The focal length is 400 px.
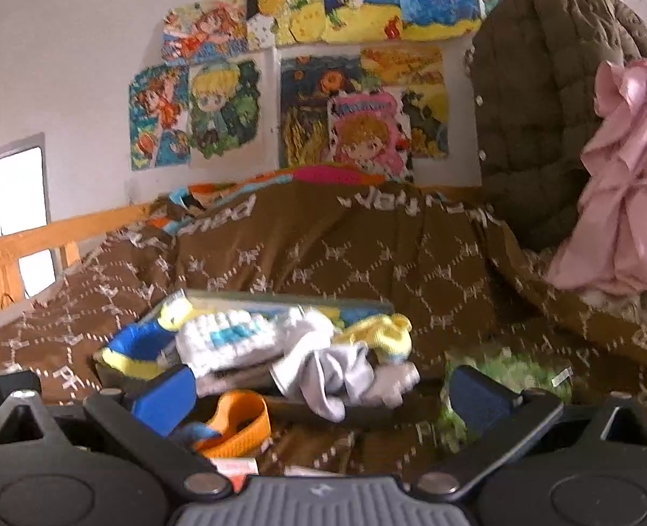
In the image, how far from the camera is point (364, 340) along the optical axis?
405mm

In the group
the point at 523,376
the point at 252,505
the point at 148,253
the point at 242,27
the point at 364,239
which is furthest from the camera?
the point at 242,27

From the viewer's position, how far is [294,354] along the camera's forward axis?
14.47 inches

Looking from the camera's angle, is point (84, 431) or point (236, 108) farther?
point (236, 108)

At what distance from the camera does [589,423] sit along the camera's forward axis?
2.53 inches

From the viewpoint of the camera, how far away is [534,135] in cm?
73.7

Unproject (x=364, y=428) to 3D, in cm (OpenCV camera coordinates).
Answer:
(4.0, 16.0, 35.9)

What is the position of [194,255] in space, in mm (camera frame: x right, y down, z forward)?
(-246, -15, 730)

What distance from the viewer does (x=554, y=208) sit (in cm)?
68.4

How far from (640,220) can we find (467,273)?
0.293 m

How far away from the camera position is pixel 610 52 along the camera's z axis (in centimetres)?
53.1

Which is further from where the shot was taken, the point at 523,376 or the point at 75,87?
the point at 75,87

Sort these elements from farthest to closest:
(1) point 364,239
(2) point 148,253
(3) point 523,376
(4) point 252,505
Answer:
(2) point 148,253 → (1) point 364,239 → (3) point 523,376 → (4) point 252,505

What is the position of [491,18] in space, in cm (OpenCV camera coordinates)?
(40.8, -59.7, 76.8)

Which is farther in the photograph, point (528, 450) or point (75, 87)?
point (75, 87)

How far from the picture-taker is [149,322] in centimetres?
54.1

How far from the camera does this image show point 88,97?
125.2 centimetres

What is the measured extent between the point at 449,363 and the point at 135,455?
0.361 metres

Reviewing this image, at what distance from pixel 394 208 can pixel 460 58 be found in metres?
0.684

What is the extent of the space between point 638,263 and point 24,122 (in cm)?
205.6

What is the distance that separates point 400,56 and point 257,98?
472 millimetres

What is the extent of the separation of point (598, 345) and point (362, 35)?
1.116 m

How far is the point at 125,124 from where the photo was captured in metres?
1.256
